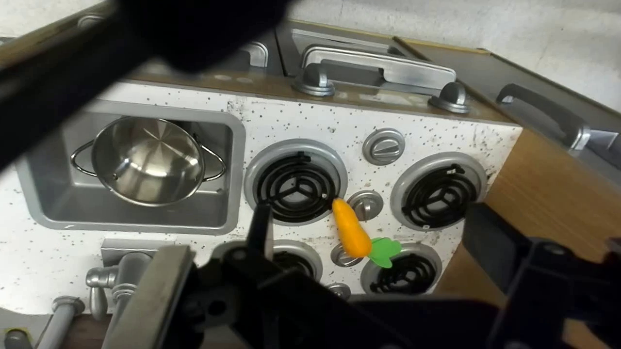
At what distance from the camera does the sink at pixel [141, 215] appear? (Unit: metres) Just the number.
0.482
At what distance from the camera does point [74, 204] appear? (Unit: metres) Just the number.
0.477
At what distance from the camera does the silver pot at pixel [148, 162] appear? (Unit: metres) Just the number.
0.455
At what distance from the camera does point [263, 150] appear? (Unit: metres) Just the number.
0.422
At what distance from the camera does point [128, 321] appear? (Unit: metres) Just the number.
0.082
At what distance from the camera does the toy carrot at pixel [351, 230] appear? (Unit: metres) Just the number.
0.460
